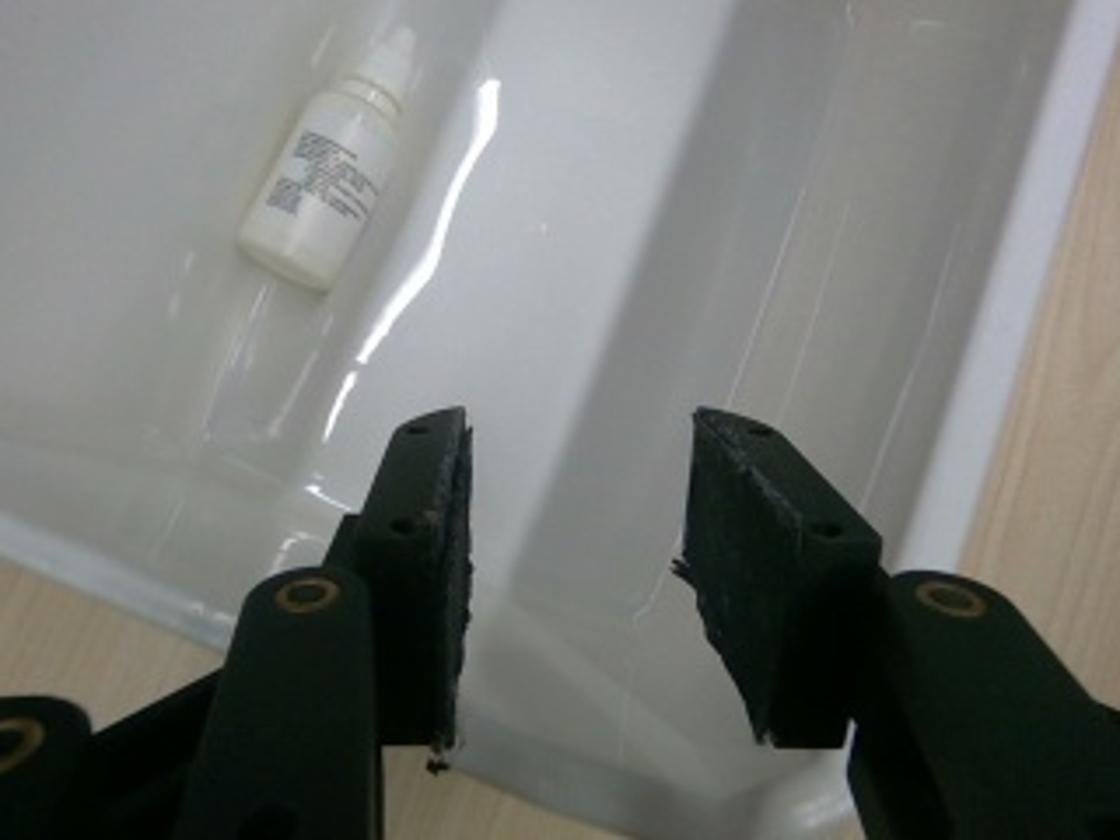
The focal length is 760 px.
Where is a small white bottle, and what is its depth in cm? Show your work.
Position in the image: (330, 169)
Edge pixels: (297, 127), (387, 175)
Apparent span = √((387 - 297)² + (175 - 127)²) = 102 px
Physical span ≈ 3.0 cm
Depth = focal length · physical span / apparent span = 760 · 3.0 / 102 = 22.4 cm
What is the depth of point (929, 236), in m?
0.24
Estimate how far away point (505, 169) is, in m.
0.25
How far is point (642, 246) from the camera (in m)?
0.24
